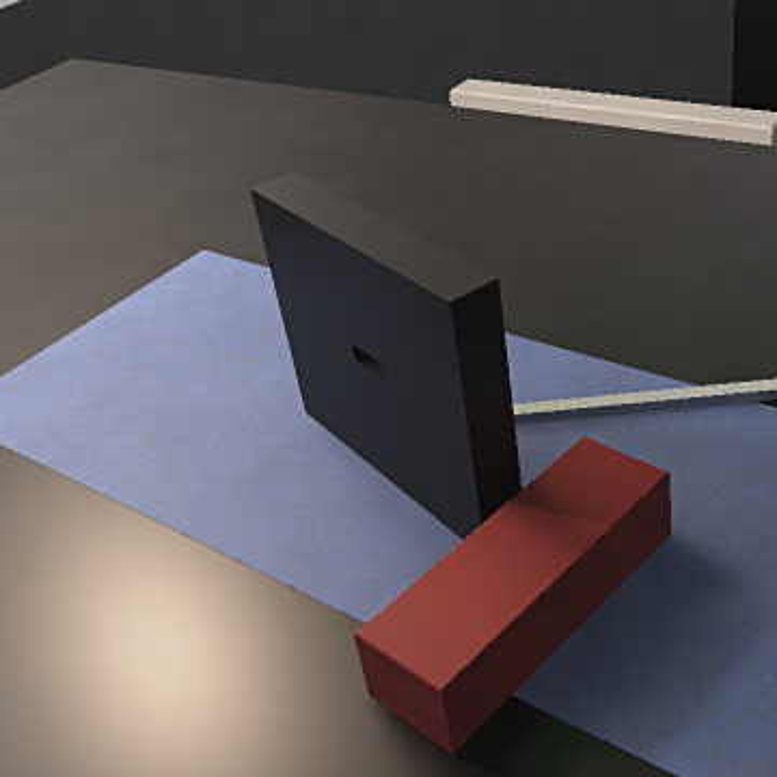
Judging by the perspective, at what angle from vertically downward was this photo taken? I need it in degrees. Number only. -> 56
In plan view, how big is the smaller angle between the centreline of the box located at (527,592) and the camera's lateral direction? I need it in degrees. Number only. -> 45
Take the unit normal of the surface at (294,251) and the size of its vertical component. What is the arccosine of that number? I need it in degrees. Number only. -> 90
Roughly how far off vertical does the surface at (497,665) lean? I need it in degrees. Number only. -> 0
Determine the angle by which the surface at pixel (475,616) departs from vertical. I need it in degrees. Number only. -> 90
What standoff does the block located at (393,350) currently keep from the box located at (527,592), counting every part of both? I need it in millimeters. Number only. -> 8
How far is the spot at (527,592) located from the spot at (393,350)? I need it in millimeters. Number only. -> 119
